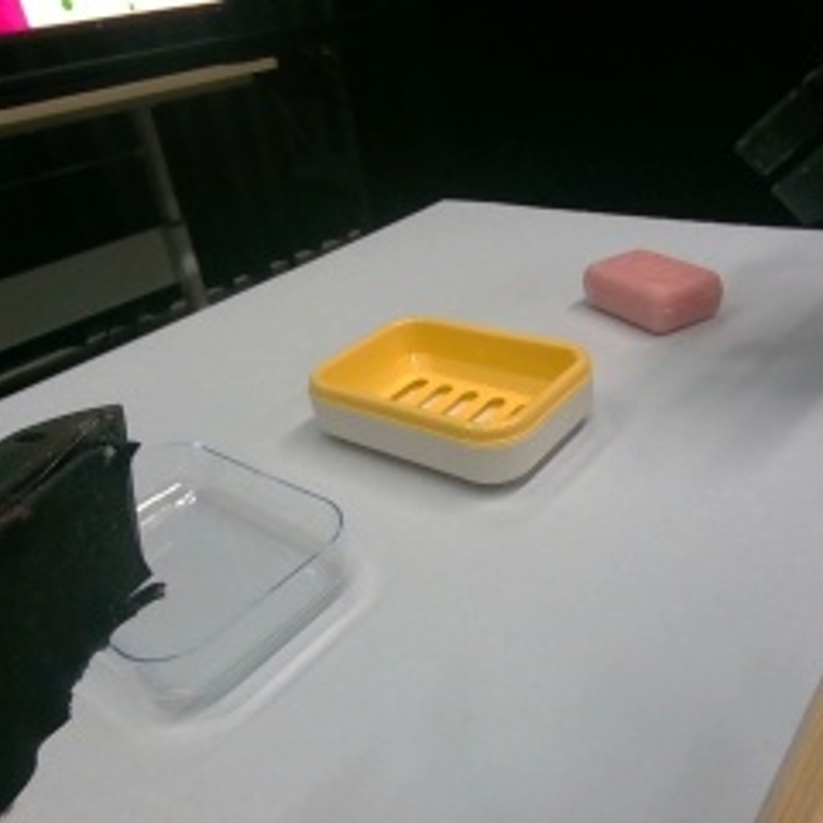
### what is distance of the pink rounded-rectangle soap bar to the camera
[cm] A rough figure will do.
~45 cm

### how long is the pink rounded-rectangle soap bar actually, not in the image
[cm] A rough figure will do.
~8 cm

